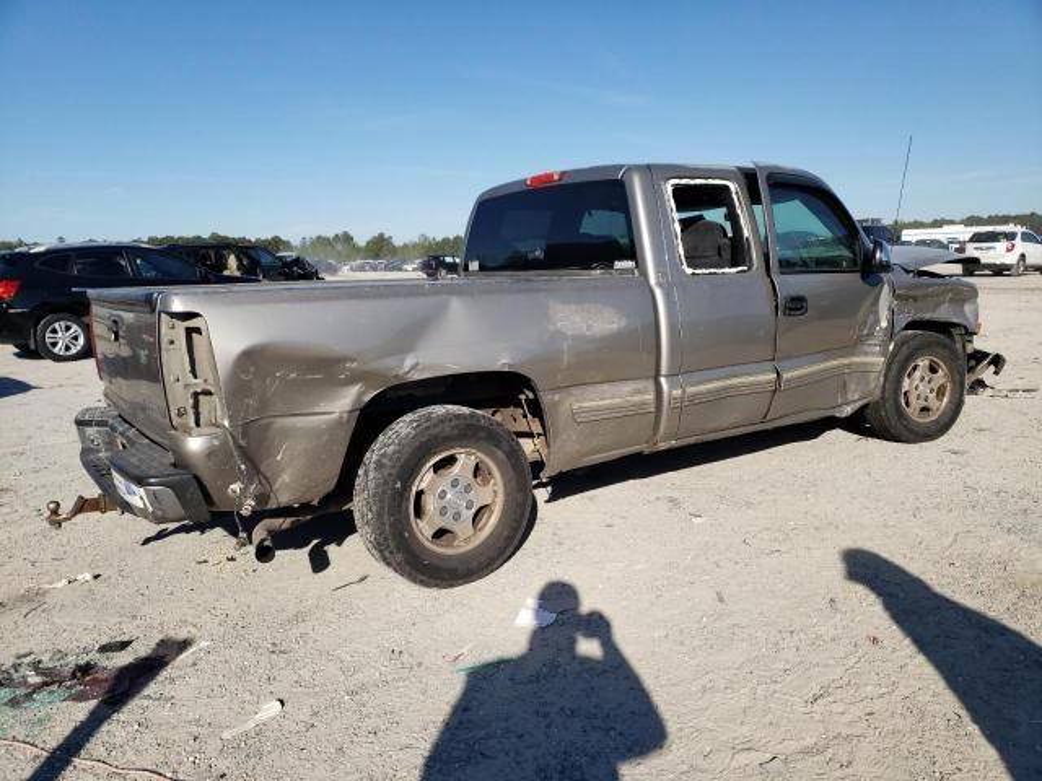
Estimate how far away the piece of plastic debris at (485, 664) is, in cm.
265.4
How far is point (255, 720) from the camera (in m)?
2.375
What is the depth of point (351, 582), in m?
3.360
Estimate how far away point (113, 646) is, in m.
2.832
